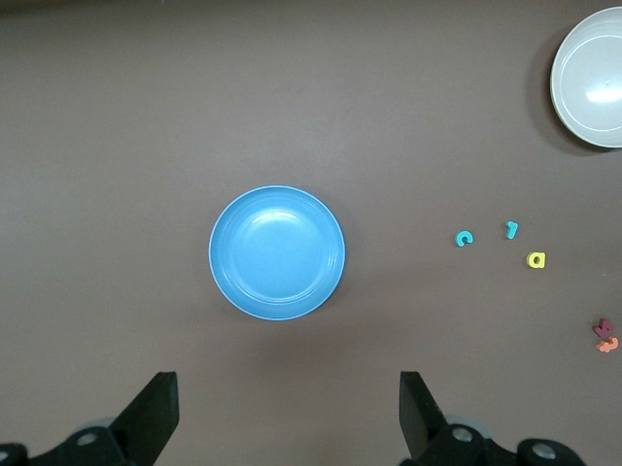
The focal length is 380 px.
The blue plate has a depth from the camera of twenty-two inches.
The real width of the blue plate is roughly eight inches.
